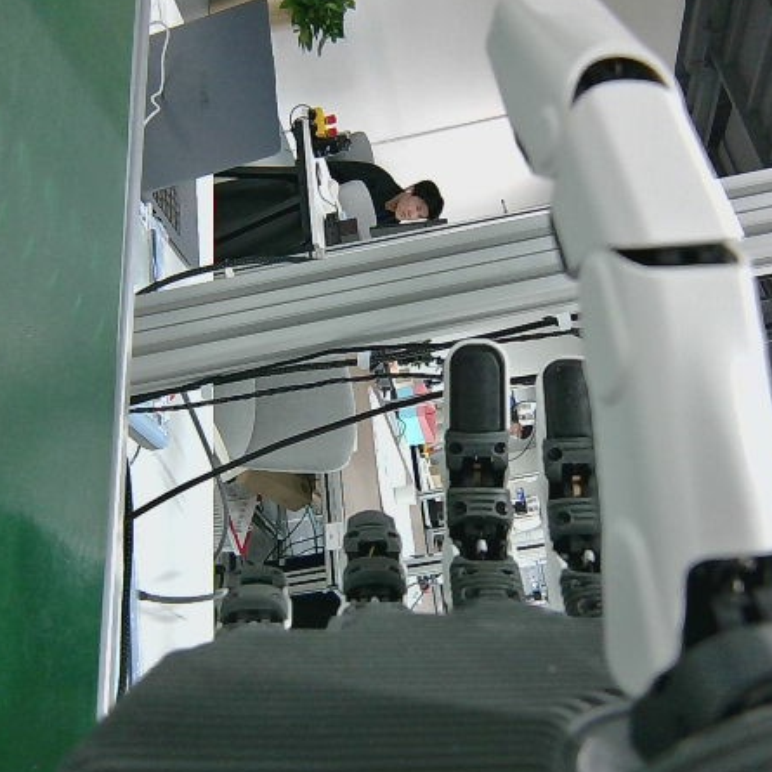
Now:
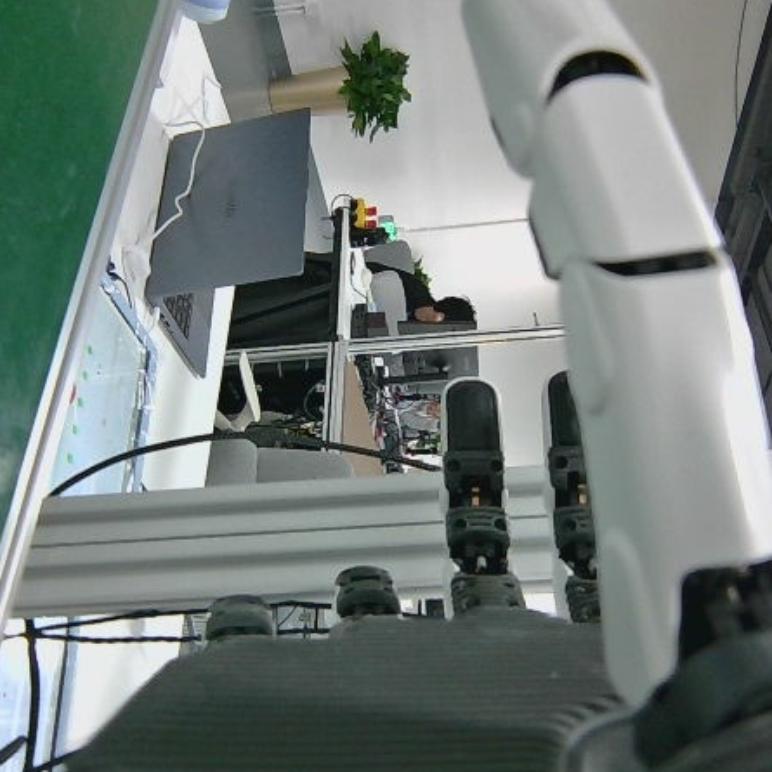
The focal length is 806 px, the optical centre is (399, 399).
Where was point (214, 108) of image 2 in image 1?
[170, 9]
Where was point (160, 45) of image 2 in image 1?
out of view
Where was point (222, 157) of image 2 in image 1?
[190, 56]
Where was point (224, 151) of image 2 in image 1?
[191, 51]
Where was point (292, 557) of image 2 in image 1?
[326, 315]
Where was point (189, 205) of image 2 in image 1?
[164, 101]
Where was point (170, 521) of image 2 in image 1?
[222, 302]
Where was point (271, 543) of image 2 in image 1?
[308, 306]
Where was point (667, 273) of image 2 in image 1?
moved
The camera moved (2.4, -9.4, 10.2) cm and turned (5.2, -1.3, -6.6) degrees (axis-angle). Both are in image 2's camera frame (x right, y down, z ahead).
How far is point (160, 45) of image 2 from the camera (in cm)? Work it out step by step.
Same point in image 1: out of view, so can't triangulate
Depth by eye ≈ 48.8 cm
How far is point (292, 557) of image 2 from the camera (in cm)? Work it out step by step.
Same point in image 1: (326, 315)
Lens distortion: small
Without the rotation = (326, 315) rotated by (-5.2, 1.3, 6.6) degrees = (351, 382)
Parallax in y = 382 - 557 = -175 px
Pixels from centre = 382 - 399 = -17 px
Depth = (focal length × move down - pixels from centre × move ahead) / parallax = (806 × (-9.4) - (-17) × 10.2) / (-175) = (-7576.4 - (-173.4)) / (-175) = -7403 / (-175) = 42.3 cm
